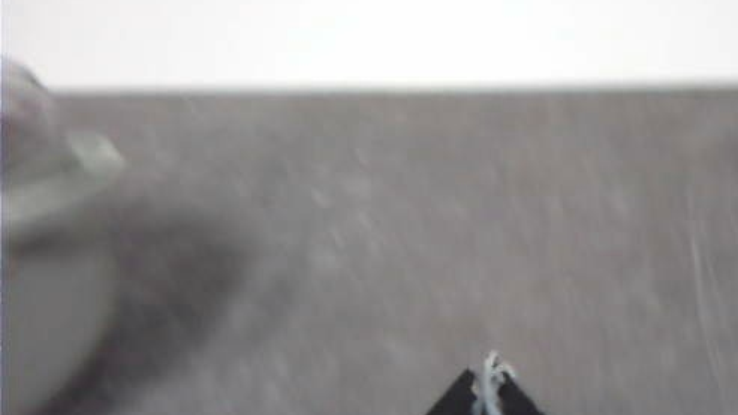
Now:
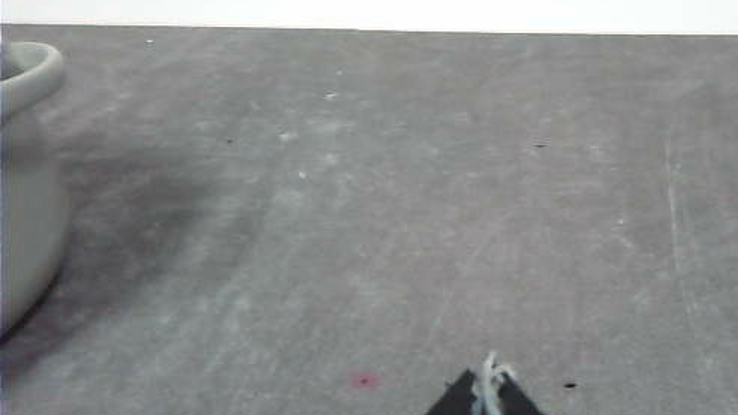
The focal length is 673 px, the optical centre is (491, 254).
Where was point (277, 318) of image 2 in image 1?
[313, 381]
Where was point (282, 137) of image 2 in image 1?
[317, 199]
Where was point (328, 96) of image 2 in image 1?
[361, 157]
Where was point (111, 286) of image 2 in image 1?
[157, 352]
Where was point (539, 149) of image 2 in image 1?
[563, 203]
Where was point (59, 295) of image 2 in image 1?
[107, 363]
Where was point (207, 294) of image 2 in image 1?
[247, 358]
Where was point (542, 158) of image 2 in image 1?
[566, 212]
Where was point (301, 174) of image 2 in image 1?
[336, 236]
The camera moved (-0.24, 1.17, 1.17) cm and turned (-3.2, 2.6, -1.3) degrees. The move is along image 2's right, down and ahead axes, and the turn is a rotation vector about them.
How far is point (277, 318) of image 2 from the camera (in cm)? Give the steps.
In image 1: (313, 381)
Lens distortion: small
Corrected for the turn = (313, 381) rotated by (3.2, -2.6, 1.3) degrees = (279, 339)
Shift in y = 339 − 318 = 21 px
Pixels from centre = 339 − 254 = 85 px
Depth = (focal length × move down − pixels from centre × move ahead) / shift = (673 × 1.17 − 85 × 1.17) / 21 = (787.41 − 99.45) / 21 = 687.96 / 21 = 32.8 cm
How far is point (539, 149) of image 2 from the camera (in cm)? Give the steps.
In image 1: (563, 203)
Lens distortion: small
Corrected for the turn = (563, 203) rotated by (3.2, -2.6, 1.3) degrees = (534, 167)
Shift in y = 167 − 149 = 18 px
Pixels from centre = 167 − 254 = -87 px
Depth = (focal length × move down − pixels from centre × move ahead) / shift = (673 × 1.17 − (-87) × 1.17) / 18 = (787.41 − (-101.79)) / 18 = 889.2 / 18 = 49.4 cm
